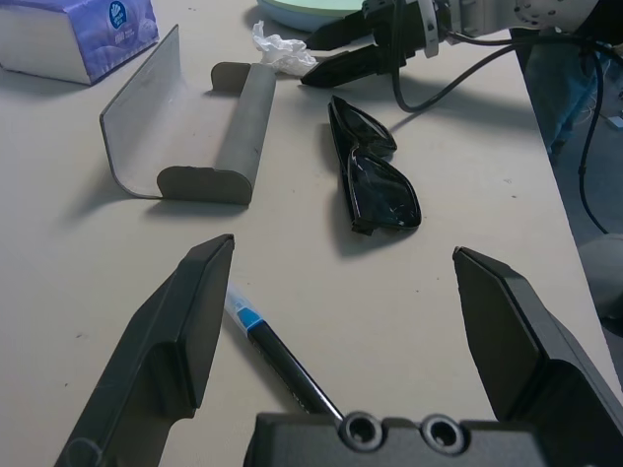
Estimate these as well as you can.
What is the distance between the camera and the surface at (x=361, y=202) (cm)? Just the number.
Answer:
24.7
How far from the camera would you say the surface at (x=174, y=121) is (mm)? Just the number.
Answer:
323
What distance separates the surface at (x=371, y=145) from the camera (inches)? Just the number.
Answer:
11.6
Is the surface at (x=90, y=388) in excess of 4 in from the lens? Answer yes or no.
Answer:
Yes
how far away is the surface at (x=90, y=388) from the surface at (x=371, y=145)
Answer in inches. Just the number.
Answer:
9.2
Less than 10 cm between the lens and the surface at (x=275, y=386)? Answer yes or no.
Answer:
No
